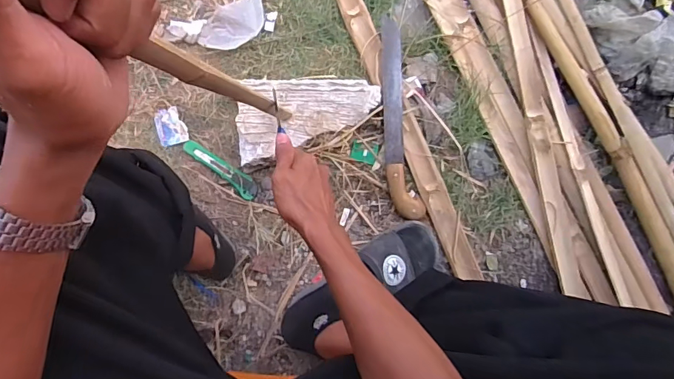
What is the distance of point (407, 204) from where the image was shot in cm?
69.9

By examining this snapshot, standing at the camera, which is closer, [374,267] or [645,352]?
[645,352]

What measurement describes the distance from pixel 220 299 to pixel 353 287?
37.4cm

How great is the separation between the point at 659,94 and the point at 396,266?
1.754ft

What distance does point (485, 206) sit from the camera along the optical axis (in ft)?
2.336

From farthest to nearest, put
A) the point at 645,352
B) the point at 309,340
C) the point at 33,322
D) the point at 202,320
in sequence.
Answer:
1. the point at 202,320
2. the point at 309,340
3. the point at 645,352
4. the point at 33,322

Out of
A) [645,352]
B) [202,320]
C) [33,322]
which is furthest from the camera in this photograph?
[202,320]

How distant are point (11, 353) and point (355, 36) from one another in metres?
0.640

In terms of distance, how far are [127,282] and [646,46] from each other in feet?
2.559

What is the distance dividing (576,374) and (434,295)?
0.177m

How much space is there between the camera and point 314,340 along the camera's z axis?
1.893 ft

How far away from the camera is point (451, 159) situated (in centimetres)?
72.2

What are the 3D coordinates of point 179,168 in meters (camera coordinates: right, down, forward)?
(-0.262, -0.036, 0.708)

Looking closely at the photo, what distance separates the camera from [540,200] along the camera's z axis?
0.707m

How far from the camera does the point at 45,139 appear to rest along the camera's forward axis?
177 millimetres

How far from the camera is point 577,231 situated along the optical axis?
2.314 ft

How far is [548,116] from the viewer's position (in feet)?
2.327

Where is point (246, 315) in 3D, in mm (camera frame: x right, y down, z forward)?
(-146, 199, 694)

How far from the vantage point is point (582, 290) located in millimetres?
693

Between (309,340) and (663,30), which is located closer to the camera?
(309,340)

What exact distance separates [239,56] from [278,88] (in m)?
0.110

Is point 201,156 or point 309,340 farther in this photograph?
point 201,156

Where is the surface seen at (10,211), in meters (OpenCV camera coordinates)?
(-0.149, 0.010, 0.192)
